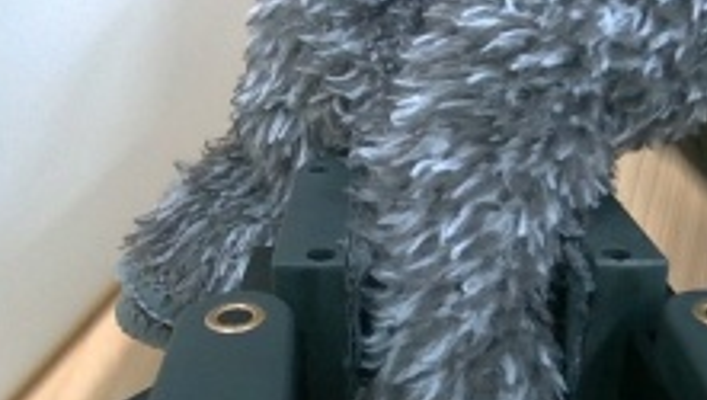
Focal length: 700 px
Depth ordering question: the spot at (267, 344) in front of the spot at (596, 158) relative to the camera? yes
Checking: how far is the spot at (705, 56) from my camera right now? 3.4 inches
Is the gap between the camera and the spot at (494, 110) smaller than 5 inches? yes
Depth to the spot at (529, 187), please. 3.3 inches
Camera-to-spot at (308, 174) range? 3.8 inches
